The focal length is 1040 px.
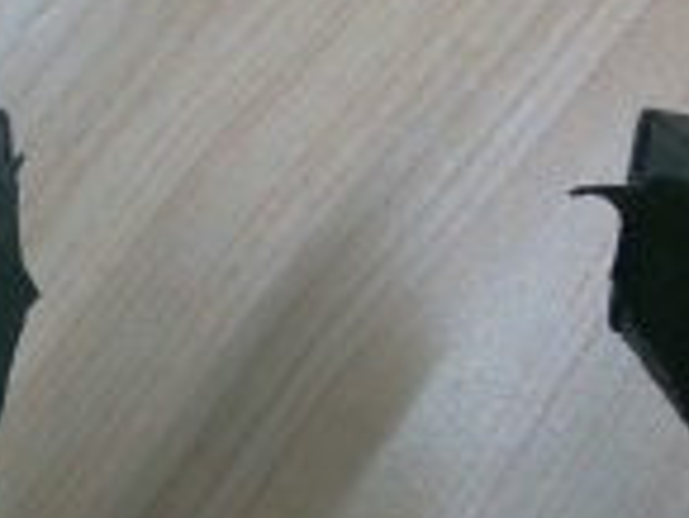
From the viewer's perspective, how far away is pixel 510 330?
13.9 cm

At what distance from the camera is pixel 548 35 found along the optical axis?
0.477ft

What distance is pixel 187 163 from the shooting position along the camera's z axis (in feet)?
0.432

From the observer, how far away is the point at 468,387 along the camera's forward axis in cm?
13.6

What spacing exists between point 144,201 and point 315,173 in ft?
0.074

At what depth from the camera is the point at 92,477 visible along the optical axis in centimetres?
12.4

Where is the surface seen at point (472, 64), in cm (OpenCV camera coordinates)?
(1.7, -2.7, 14.2)

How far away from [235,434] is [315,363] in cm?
1.4

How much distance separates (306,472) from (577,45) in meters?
0.070

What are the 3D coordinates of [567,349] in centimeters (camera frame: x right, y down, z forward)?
(2.9, 1.2, 14.0)

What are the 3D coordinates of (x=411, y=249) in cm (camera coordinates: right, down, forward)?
(0.8, -0.1, 13.7)

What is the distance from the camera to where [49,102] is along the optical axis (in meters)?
0.129

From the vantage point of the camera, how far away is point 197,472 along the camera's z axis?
0.127m

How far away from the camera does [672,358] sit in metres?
0.100

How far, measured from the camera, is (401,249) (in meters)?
0.137

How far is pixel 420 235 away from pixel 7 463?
0.195 feet

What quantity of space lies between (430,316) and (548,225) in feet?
0.069
